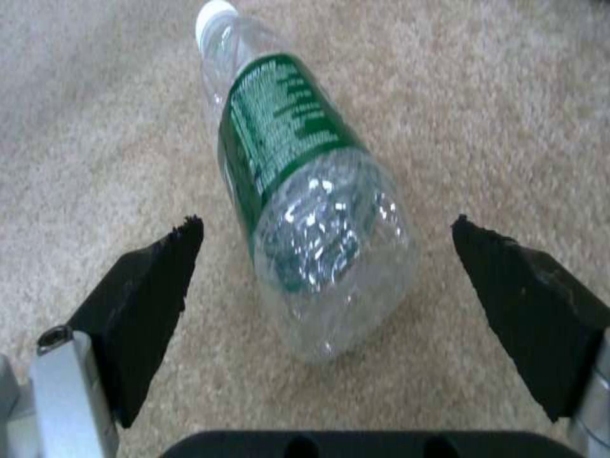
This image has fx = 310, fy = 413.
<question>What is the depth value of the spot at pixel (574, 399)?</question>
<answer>2.9 inches</answer>
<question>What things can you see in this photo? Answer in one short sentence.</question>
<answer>A clear plastic bottle with a green label lies on beige carpet between two black gripper fingers.</answer>
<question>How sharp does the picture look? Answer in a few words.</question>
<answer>Slightly soft and grainy</answer>
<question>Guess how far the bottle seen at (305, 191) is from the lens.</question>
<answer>4.0 inches</answer>
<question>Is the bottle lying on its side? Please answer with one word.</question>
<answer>Yes</answer>
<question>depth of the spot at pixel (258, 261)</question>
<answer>4.4 inches</answer>
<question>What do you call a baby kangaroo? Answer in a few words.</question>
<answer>A joey</answer>
